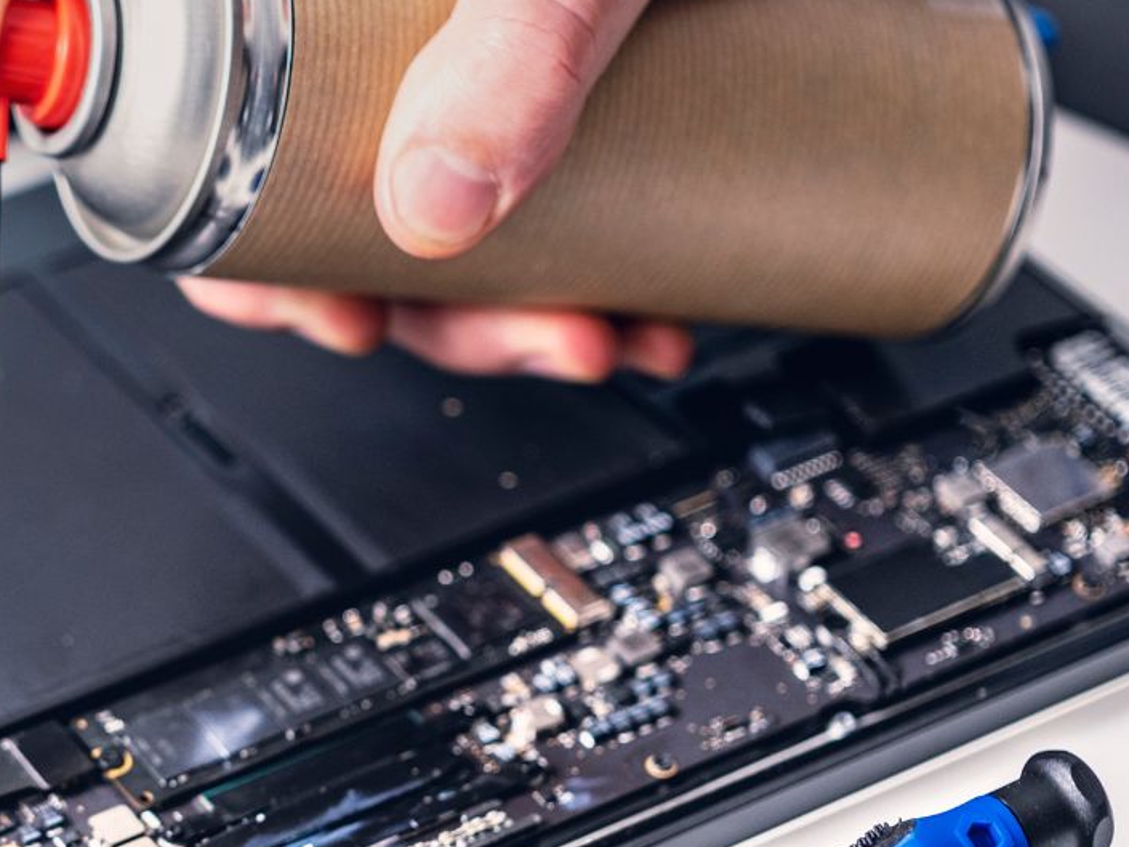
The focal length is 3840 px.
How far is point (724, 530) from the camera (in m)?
0.687
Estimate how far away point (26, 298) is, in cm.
73.5
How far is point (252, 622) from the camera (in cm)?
66.6
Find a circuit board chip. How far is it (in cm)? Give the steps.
Location: (912, 593)
Edge pixels: (828, 604), (1019, 577)
Span in the image = √((1019 - 828)² + (604 - 577)²) = 193 px
True span ≈ 3.4 cm
Distance from the camera = focal length × true span / span in the image = 3840 × 3.4 / 193 = 67.6 cm
